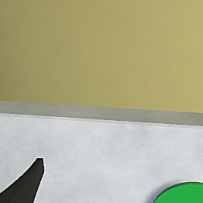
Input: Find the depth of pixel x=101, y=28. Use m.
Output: 0.938 meters
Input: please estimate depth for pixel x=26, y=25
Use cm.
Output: 97.6 centimeters
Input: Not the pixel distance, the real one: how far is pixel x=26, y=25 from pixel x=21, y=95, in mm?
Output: 240 millimeters
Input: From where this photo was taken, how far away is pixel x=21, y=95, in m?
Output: 1.094 meters
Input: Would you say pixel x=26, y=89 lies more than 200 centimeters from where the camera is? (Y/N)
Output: N
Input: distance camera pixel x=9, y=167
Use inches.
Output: 14.4 inches
